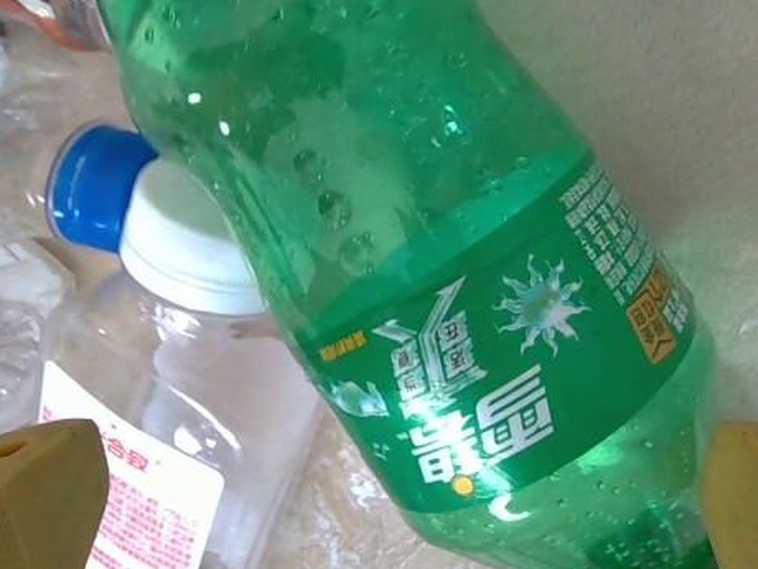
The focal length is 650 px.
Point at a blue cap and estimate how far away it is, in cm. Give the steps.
Position in the image: (99, 164)
Edge pixels: (72, 241), (117, 130)
Span in pixels = √((117 - 72)² + (241 - 130)²) = 120 px
True span ≈ 2.9 cm
Depth = focal length × true span / span in pixels = 650 × 2.9 / 120 = 15.7 cm
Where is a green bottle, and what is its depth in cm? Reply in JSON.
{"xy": [485, 312], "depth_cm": 8.6}
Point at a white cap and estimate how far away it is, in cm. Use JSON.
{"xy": [180, 253], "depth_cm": 12.4}
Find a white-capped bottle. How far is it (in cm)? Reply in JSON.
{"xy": [168, 353], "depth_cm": 13.6}
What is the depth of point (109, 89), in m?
0.175
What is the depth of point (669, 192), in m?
0.125
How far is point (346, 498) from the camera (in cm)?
18.5
